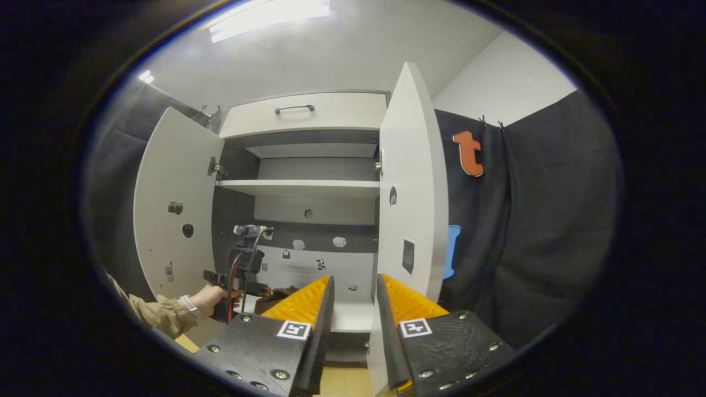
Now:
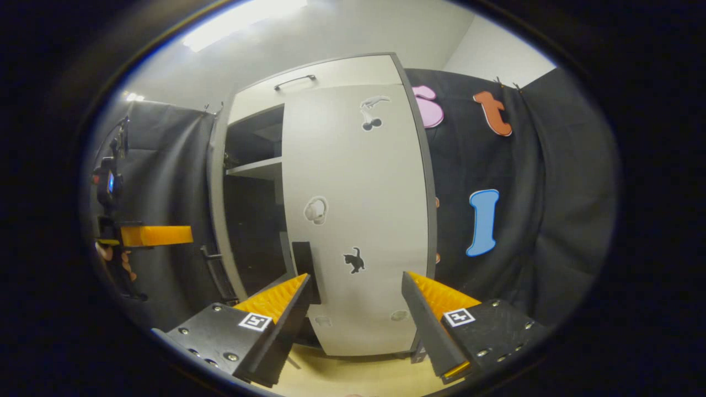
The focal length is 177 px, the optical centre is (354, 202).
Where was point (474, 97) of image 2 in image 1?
[454, 137]
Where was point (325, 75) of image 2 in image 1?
[323, 107]
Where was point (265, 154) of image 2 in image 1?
[251, 168]
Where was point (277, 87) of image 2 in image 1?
[277, 111]
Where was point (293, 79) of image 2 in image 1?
[294, 106]
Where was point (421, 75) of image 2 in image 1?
hidden
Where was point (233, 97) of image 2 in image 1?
[234, 109]
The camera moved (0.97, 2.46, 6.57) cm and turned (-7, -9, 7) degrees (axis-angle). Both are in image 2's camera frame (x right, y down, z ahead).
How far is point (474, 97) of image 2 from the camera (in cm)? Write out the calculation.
Match in image 1: (454, 137)
Lens distortion: too large to triangulate
Estimated depth ≈ 49.7 cm
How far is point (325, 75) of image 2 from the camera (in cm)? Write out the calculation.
Match in image 1: (323, 107)
Lens distortion: too large to triangulate
Estimated depth ≈ 34.1 cm
